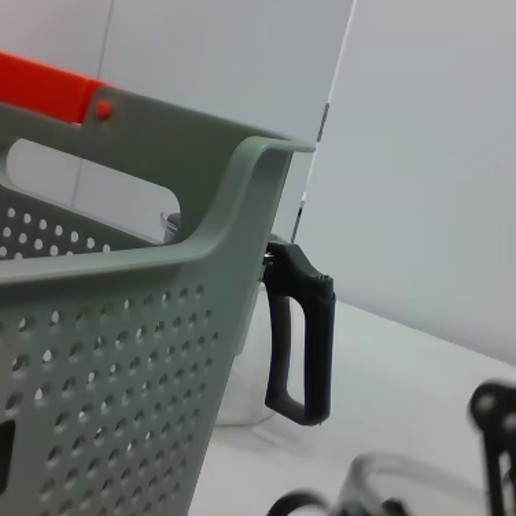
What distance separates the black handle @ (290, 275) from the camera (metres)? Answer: 0.493 meters
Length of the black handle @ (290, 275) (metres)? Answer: 0.105 meters
